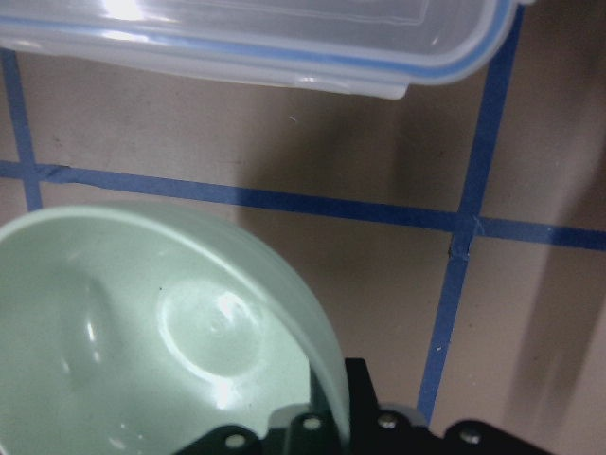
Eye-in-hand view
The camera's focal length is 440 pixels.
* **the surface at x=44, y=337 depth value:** 17.0 centimetres
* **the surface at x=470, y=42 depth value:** 12.2 centimetres
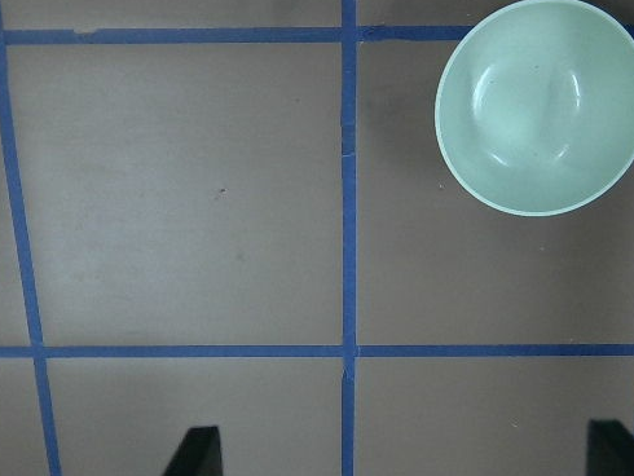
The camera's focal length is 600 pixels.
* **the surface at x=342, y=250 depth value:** 45.6 centimetres
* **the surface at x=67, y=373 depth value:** 49.8 centimetres
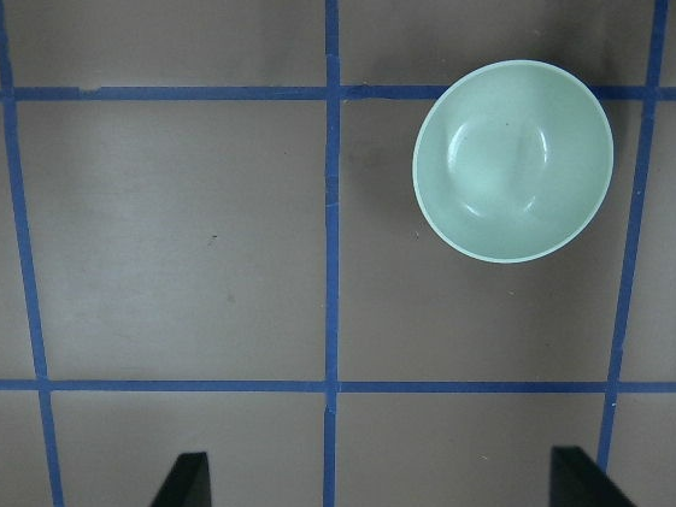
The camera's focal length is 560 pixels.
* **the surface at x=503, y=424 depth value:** 48.3 centimetres
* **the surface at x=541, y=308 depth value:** 45.9 centimetres
